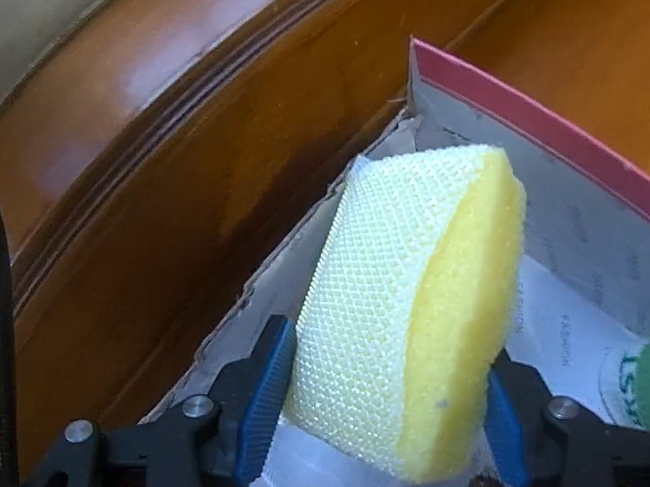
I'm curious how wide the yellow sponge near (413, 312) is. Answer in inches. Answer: 2.0
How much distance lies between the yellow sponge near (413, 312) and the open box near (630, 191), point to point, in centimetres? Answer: 7.0
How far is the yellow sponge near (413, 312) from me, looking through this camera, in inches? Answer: 3.5
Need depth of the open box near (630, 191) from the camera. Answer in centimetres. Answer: 10.1
